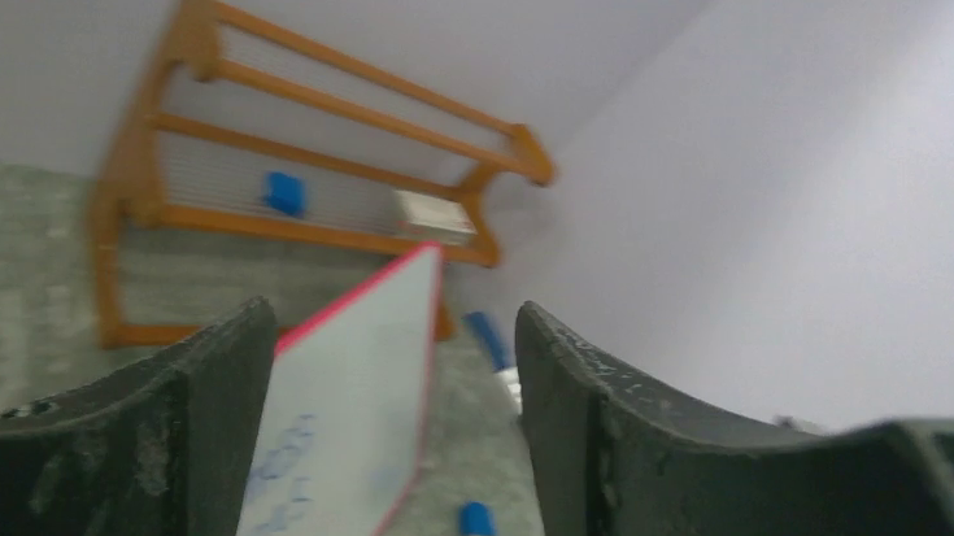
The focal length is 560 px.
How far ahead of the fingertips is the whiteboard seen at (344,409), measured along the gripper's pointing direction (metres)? 0.092 m.
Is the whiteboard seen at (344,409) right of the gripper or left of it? Left.
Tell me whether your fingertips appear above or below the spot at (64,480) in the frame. Above.
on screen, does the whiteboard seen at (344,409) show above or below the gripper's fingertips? Below.
